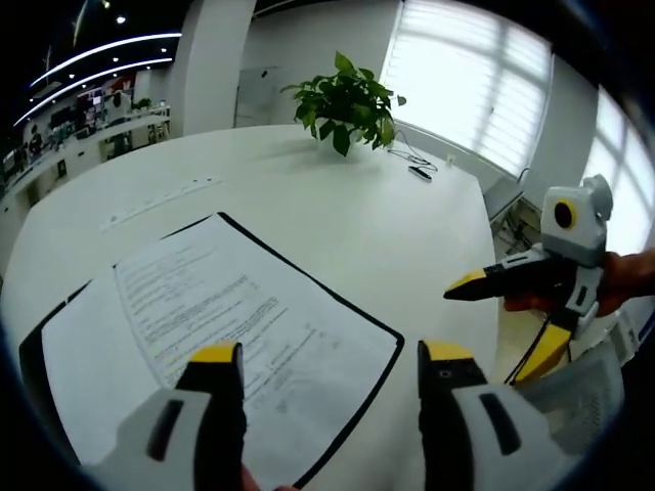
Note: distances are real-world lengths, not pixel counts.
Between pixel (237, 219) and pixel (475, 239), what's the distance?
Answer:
Around 0.512 m, point to point.
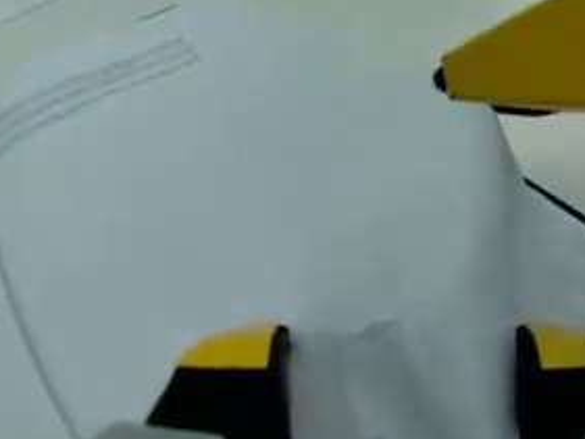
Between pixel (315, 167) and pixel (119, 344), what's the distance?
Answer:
Around 0.101 m, point to point.
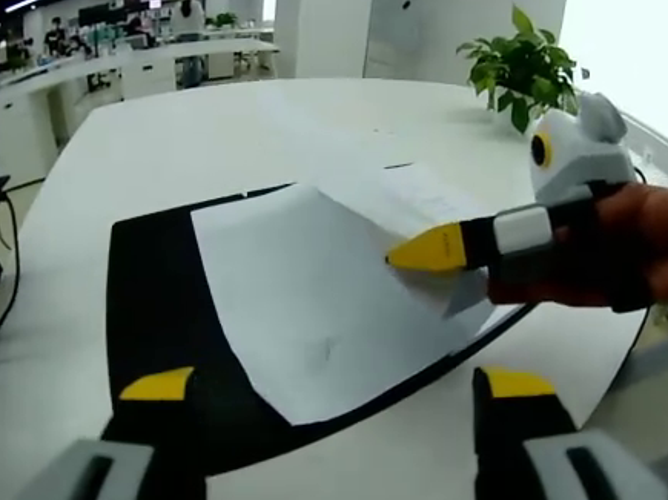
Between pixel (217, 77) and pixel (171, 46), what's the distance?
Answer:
Around 2.058 m, point to point.
